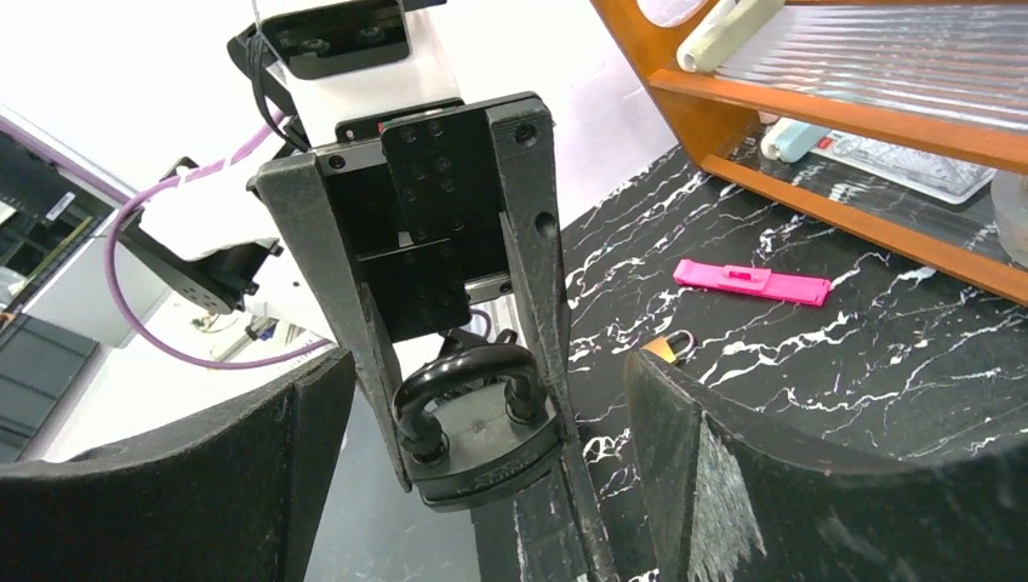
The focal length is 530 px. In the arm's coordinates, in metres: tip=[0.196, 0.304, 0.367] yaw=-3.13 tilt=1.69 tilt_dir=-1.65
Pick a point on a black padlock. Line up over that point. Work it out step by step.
Black padlock: pixel (480, 445)
Where the gripper would land: (496, 365)
Error right in the image ≈ -0.026 m
Error up in the image ≈ -0.004 m
Image right, in the arm's axes = (cos(yaw), sin(yaw)) = (cos(-3.13), sin(-3.13)) = (-1.000, -0.012)
Image up, in the arm's axes = (-sin(yaw), cos(yaw)) = (0.012, -1.000)
Move = error right × image right + error up × image up = -0.026 × (-1.000, -0.012) + (-0.004) × (0.012, -1.000) = (0.026, 0.004) m
New position = tip + move = (0.196, 0.304) + (0.026, 0.004) = (0.222, 0.308) m
Length of the move = √(0.026² + 0.004²) = 0.026 m
Already lined up (within 0.02 m)? 0.026 ≥ 0.02, so no
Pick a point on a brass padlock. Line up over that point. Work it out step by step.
Brass padlock: pixel (683, 334)
Where the gripper would land: (496, 365)
Error right in the image ≈ -0.024 m, after correcting for the viewing angle (in raw pixels, the point is right of the landing spot)
Error up in the image ≈ 0.286 m
Image right, in the arm's axes = (cos(yaw), sin(yaw)) = (cos(-3.13), sin(-3.13)) = (-1.000, -0.012)
Image up, in the arm's axes = (-sin(yaw), cos(yaw)) = (0.012, -1.000)
Move = error right × image right + error up × image up = -0.024 × (-1.000, -0.012) + 0.286 × (0.012, -1.000) = (0.027, -0.286) m
New position = tip + move = (0.196, 0.304) + (0.027, -0.286) = (0.223, 0.018) m
Length of the move = √(0.027² + (-0.286)²) = 0.287 m
Already lined up (within 0.02 m)? 0.287 ≥ 0.02, so no
